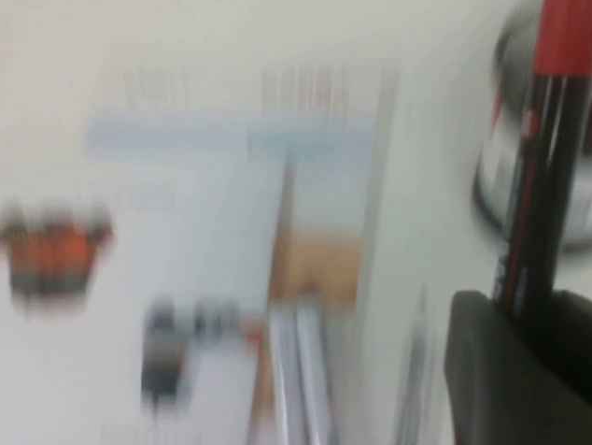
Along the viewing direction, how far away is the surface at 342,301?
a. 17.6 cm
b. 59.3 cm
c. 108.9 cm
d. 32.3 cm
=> d
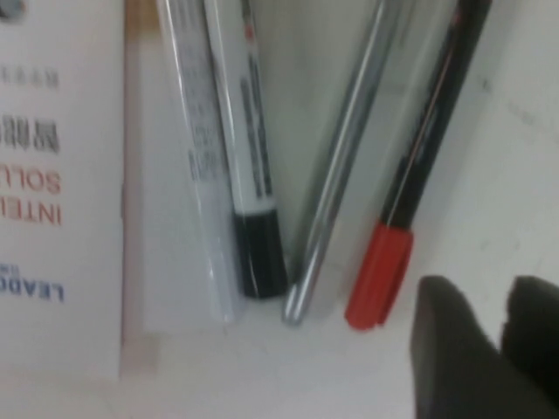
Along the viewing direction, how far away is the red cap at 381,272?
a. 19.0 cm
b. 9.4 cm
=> a
